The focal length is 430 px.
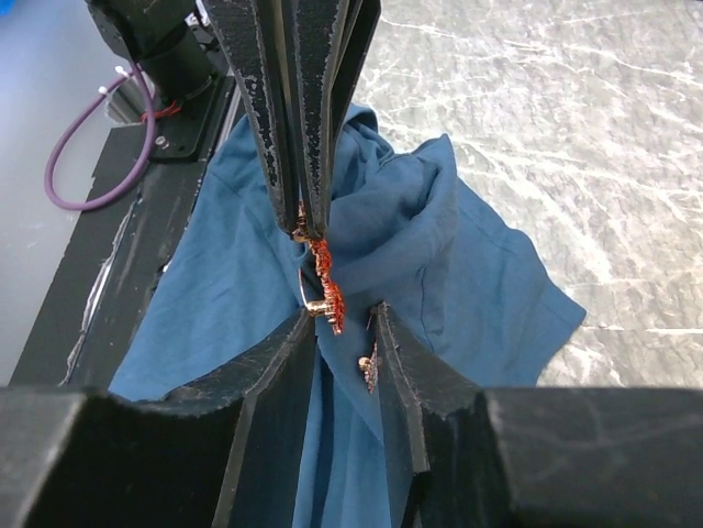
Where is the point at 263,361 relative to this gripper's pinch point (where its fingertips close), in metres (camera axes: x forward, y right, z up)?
(-0.056, -0.016, -0.003)

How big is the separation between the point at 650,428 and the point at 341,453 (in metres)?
0.27

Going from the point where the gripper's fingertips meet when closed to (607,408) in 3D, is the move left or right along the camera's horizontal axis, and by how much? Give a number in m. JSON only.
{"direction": "right", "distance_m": 0.024}

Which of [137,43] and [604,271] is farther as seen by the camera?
[137,43]

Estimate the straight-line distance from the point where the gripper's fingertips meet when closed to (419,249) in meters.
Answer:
0.06

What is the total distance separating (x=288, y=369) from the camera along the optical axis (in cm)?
9.7

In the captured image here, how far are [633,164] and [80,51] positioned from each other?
0.64 meters

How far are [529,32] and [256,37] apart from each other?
1.383 feet

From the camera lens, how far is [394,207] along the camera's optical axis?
0.21 metres

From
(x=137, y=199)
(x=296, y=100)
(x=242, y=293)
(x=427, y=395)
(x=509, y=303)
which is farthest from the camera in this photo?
(x=137, y=199)

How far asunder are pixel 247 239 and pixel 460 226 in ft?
0.56

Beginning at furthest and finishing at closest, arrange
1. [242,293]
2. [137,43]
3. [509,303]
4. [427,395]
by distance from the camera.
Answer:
[137,43], [242,293], [509,303], [427,395]

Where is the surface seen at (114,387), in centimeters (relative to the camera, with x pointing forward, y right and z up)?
(31.5, -18.0, -9.3)

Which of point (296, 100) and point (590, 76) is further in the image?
point (590, 76)

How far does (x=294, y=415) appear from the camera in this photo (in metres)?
0.11

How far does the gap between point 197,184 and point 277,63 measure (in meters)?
0.34

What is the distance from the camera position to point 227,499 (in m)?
0.06

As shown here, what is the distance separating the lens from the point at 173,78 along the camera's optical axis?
1.390 ft

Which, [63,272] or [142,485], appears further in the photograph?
[63,272]

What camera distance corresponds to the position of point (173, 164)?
1.399ft

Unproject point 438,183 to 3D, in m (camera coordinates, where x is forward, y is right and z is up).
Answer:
(0.220, 0.040, 0.040)

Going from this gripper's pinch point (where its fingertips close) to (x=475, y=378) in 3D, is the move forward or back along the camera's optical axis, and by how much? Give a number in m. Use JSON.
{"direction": "forward", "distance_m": 0.136}

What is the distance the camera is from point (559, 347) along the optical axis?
288 mm

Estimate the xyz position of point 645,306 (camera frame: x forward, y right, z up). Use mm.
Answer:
(292, 195, -31)

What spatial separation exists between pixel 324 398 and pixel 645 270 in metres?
0.24

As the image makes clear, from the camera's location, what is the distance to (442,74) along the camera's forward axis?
0.42 m

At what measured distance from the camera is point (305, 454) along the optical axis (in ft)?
0.87
